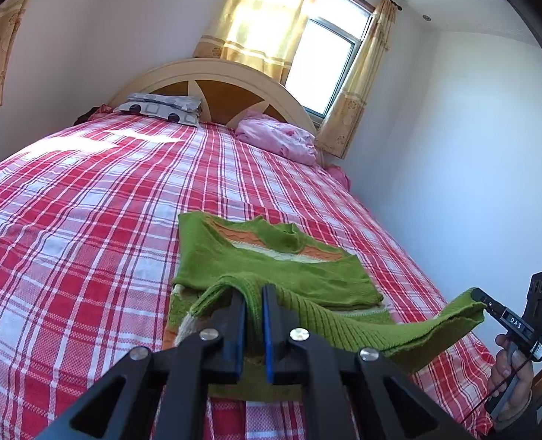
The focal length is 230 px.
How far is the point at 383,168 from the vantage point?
215.1 cm

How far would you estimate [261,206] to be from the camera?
0.630 meters

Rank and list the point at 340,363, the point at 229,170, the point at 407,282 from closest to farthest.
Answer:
the point at 340,363 → the point at 407,282 → the point at 229,170

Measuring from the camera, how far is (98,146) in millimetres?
582

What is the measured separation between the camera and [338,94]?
172.1 centimetres

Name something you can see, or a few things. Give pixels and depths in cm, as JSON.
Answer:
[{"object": "grey patterned pillow", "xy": [160, 108], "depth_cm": 122.5}, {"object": "arched cream headboard", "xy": [216, 75], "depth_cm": 146.4}, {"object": "plaid bed", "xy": [74, 220], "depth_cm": 29.2}, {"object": "green striped sweater", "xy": [272, 272], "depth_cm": 37.5}]

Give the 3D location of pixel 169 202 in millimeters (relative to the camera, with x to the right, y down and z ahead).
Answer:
(-217, -40, 457)

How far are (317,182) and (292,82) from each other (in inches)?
45.21

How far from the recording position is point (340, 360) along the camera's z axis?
0.067 meters

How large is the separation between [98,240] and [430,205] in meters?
2.026

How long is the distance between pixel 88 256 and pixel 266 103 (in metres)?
1.739

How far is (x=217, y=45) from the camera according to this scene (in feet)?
4.434

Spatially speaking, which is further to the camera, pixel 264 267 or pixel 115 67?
pixel 115 67

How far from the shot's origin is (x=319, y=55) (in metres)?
1.634

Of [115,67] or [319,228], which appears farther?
[115,67]

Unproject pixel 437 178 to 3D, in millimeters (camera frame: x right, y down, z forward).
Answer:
(1388, -361, 1495)

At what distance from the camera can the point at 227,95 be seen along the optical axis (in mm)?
1567

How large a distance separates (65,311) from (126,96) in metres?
1.850
